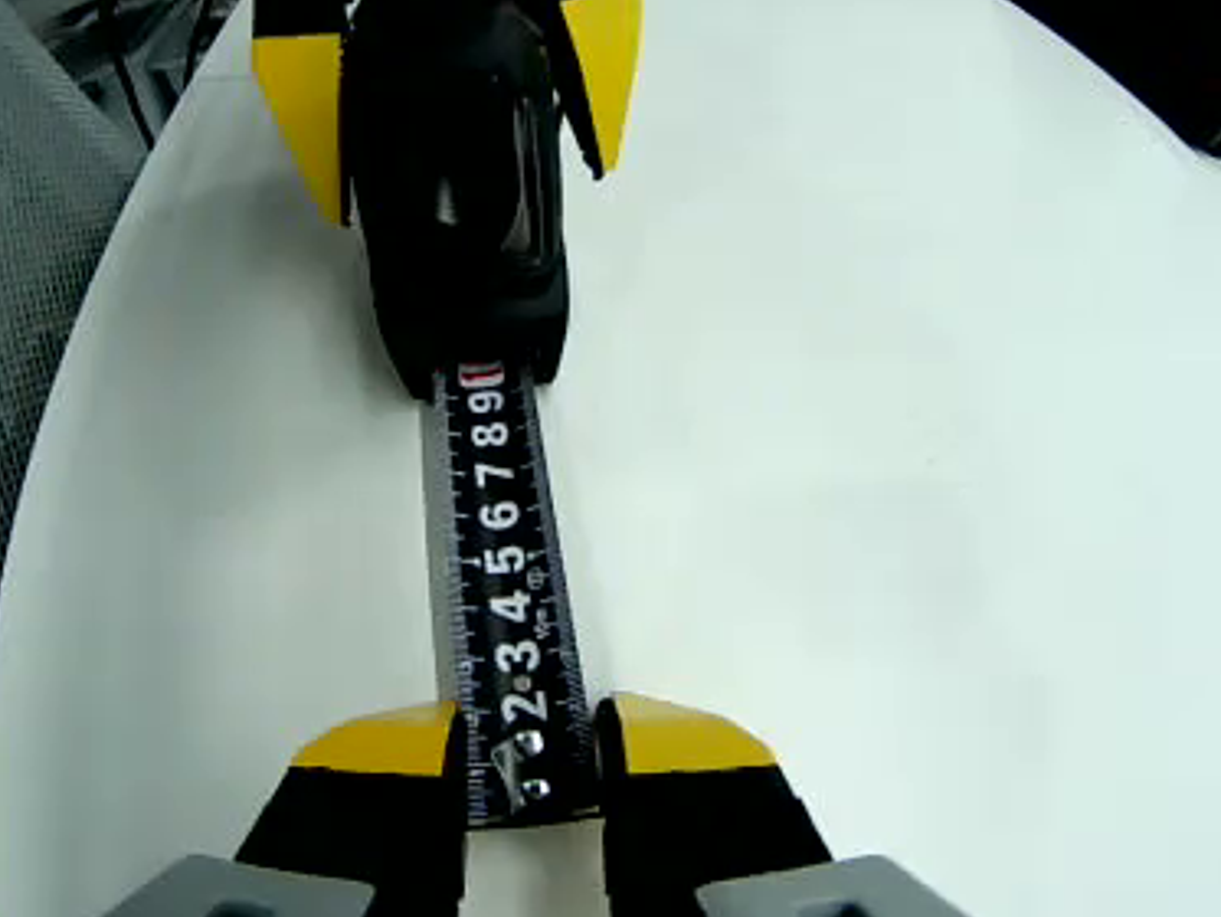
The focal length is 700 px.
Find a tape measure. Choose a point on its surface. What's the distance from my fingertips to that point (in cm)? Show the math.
Where the fingertips would meet: at (535, 698), depth ~ 12.5 cm
Tape measure: at (505, 587), depth ~ 12.9 cm
Ahead = object depth - fingertip depth = 12.9 - 12.5 = 0.4 cm
Right of the fingertips ~ -0.6 cm
Down from the fingertips ~ -2.2 cm
Distance = sqrt(ahead**2 + right**2 + down**2) = sqrt(0.4**2 + (-0.6)**2 + (-2.2)**2) = 2.3 cm
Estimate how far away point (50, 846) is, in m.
0.103
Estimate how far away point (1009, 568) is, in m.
0.134
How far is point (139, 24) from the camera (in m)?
1.160
